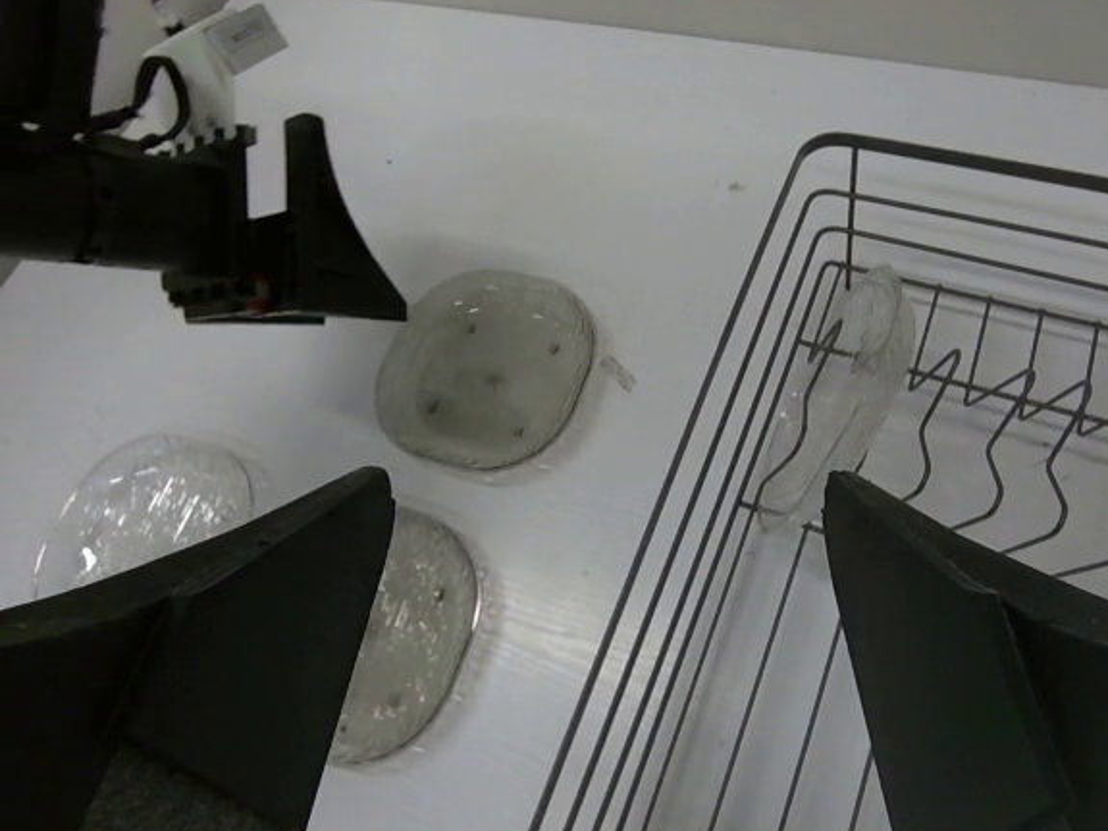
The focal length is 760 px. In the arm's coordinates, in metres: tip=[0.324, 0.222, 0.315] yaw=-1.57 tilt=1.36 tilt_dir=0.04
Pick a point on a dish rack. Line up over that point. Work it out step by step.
Dish rack: pixel (1060, 428)
Going straight down, the gripper lands at: (729, 678)
Gap right in the picture ≈ 0.197 m
Gap up in the picture ≈ 0.130 m
Picture right, in the arm's axes = (cos(yaw), sin(yaw)) = (cos(-1.57), sin(-1.57)) = (0.001, -1.000)
Picture up, in the arm's axes = (-sin(yaw), cos(yaw)) = (1.000, 0.001)
Move = gap right * picture right + gap up * picture up = 0.197 * (0.001, -1.000) + 0.130 * (1.000, 0.001) = (0.130, -0.197) m
Target = tip + move = (0.324, 0.222) + (0.130, -0.197) = (0.454, 0.025) m
Length of the move = sqrt(0.130^2 + (-0.197)^2) = 0.236 m
Lined up before the move (within 0.02 m)? 0.236 >= 0.02, so no
